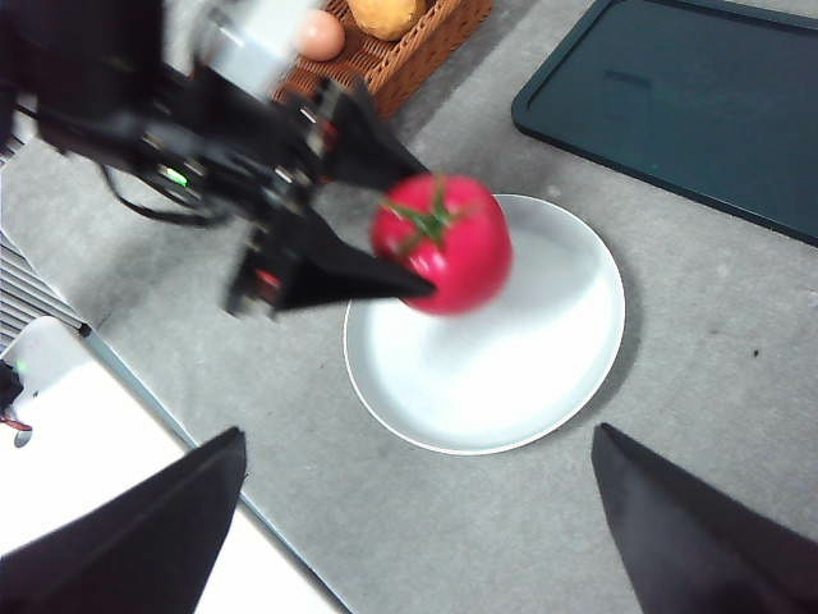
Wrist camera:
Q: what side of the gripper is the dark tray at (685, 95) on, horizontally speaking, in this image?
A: Right.
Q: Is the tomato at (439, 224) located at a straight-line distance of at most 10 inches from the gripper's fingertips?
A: Yes.
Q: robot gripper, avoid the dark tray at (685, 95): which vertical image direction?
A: Down.
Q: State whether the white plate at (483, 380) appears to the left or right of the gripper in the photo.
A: Right.
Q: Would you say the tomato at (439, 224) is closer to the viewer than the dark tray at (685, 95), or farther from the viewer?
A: Closer.
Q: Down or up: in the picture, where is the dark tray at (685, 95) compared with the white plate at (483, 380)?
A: Up.
